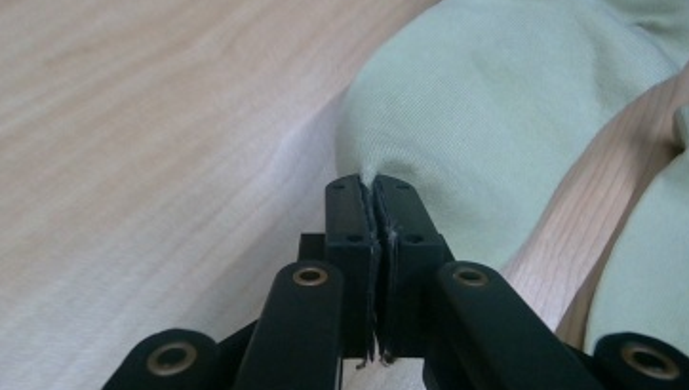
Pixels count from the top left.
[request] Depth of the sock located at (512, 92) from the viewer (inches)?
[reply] 5.6 inches.
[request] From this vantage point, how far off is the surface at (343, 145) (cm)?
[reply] 12.3 centimetres.
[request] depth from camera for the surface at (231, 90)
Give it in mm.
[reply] 168 millimetres.
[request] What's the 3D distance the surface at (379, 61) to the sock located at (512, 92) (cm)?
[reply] 5.0 centimetres.
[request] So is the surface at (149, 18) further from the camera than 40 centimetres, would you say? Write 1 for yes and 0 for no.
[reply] 0
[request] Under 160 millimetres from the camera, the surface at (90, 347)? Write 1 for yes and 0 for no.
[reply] 1
